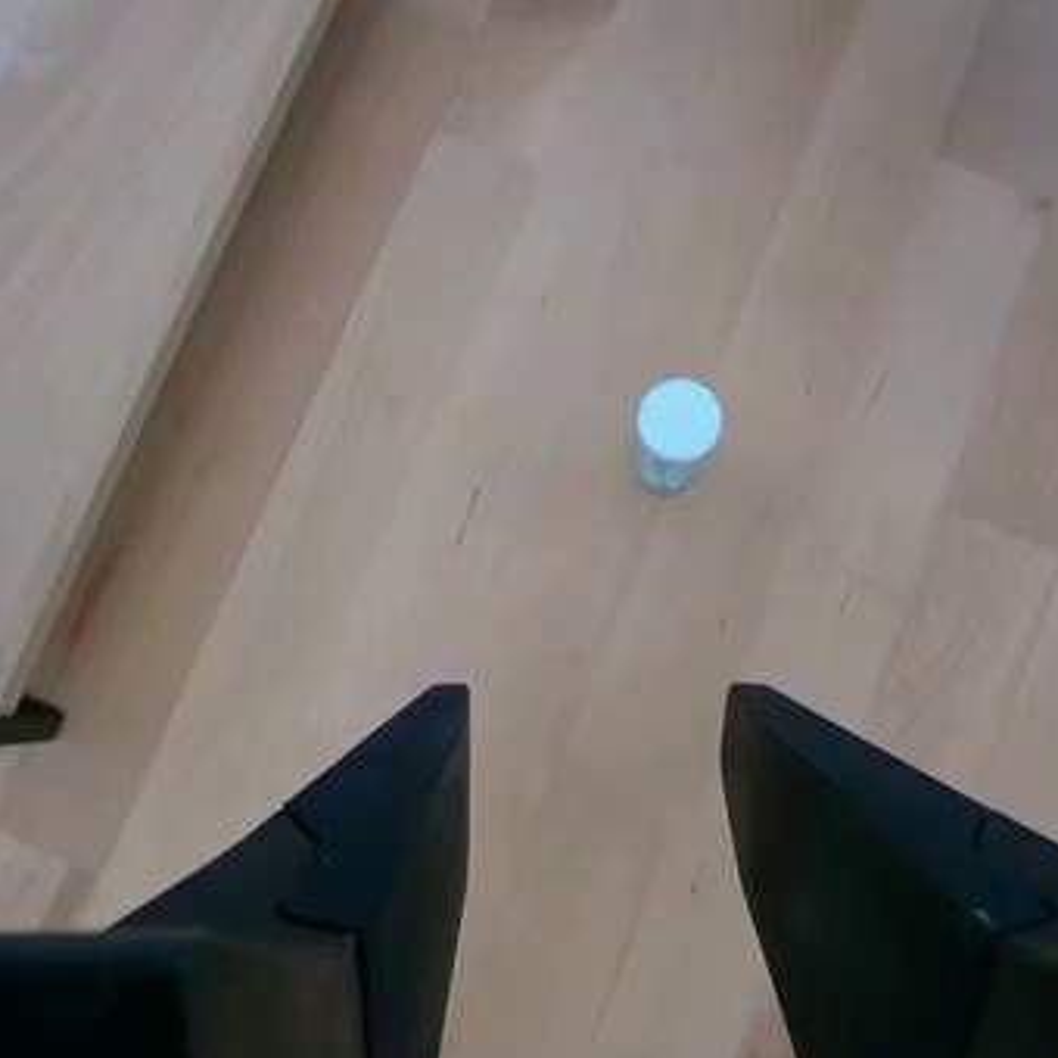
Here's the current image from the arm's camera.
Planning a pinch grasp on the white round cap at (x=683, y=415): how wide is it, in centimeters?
2.6 cm.
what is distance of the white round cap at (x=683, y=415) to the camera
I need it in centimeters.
32.2 cm.
